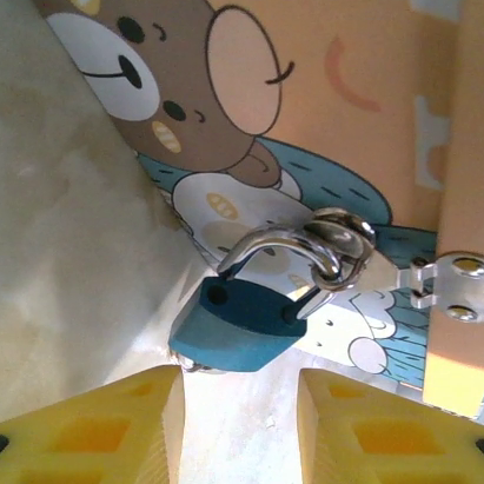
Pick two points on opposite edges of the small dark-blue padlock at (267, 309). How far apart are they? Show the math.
Real size ≈ 2.1 cm
Opposite edges: (219, 276), (303, 335)
Size in the image = √((303 − 219)² + (335 − 276)²) = 103 px
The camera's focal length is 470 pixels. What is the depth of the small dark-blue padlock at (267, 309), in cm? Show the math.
Distance from the camera = focal length × real size / size in the image = 470 × 2.1 / 103 = 9.6 cm
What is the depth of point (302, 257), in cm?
9.2
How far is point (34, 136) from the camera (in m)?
0.07
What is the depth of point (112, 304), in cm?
9.7
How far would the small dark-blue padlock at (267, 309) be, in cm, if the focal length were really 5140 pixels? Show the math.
Distance from the camera = focal length × real size / size in the image = 5140 × 2.1 / 103 = 104.8 cm
